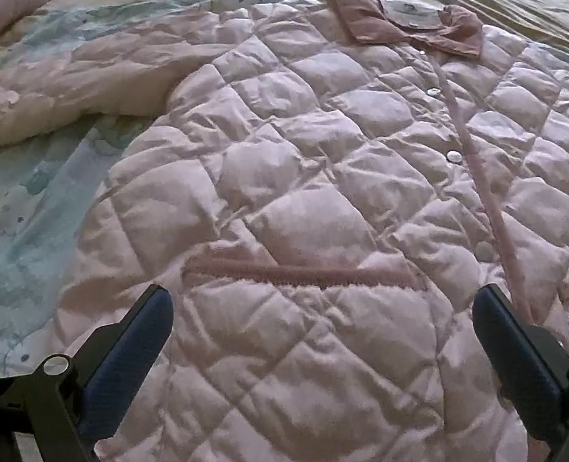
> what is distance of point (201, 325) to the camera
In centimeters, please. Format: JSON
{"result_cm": 18.0}
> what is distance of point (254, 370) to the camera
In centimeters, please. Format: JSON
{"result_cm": 16.8}
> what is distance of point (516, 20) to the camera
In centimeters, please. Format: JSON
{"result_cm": 49.4}
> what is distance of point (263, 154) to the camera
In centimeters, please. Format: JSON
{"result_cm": 25.9}
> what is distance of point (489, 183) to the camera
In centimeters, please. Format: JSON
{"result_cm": 25.0}
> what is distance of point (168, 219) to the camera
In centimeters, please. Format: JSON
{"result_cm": 21.2}
